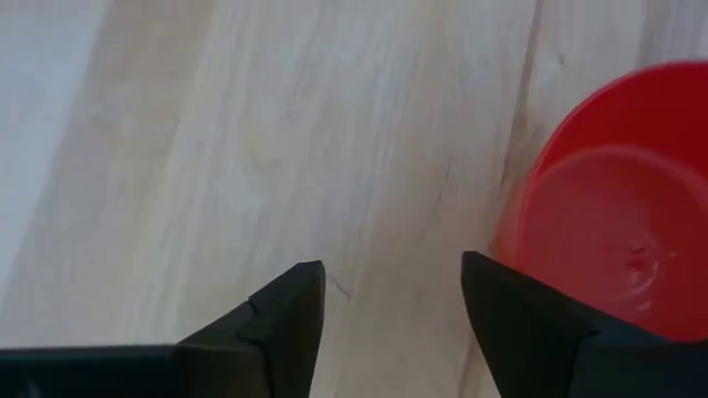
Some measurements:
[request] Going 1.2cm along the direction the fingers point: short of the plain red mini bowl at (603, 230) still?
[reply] Yes
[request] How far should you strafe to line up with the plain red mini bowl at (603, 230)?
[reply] That's 8.6cm to the right.
